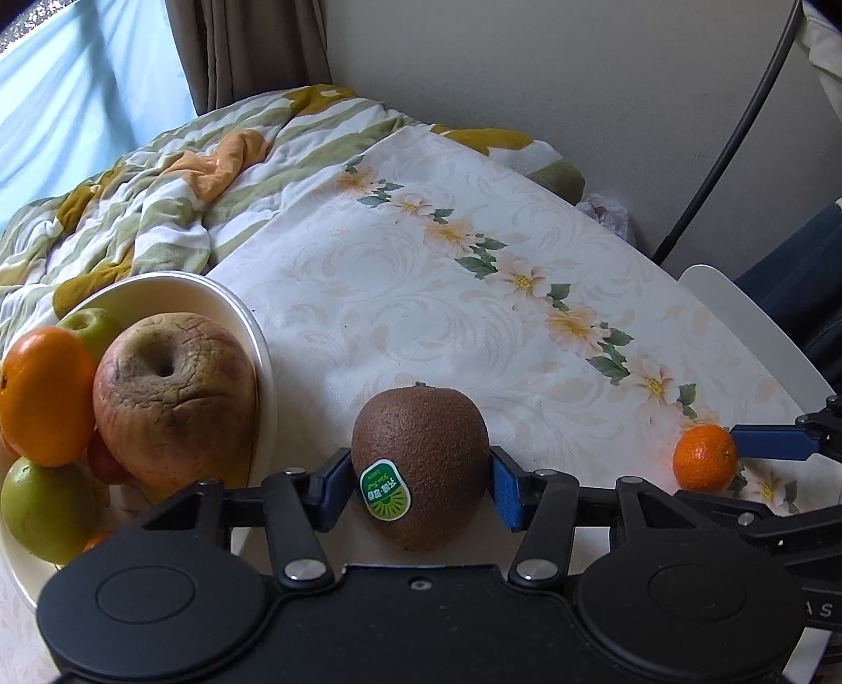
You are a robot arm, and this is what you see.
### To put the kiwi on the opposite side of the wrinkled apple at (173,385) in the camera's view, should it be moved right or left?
left

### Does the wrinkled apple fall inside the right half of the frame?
no

